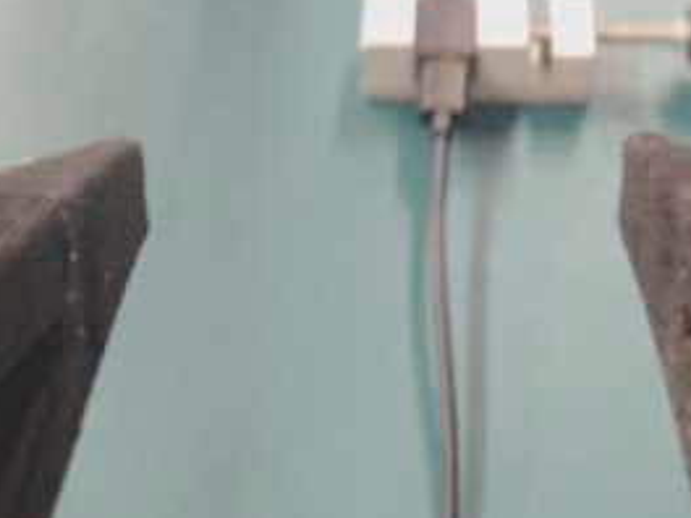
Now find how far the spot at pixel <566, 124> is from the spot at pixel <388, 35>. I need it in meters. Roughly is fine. That's roughly 0.06 m.
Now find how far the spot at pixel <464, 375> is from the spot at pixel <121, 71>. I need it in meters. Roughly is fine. That's roughly 0.16 m.
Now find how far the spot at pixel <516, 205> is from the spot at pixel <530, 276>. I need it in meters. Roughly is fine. That's roughly 0.03 m.
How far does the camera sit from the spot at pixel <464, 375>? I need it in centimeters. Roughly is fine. Somewhere near 42 cm.
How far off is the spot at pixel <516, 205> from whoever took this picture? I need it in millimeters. About 467 mm from the camera.
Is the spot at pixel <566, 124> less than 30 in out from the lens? yes
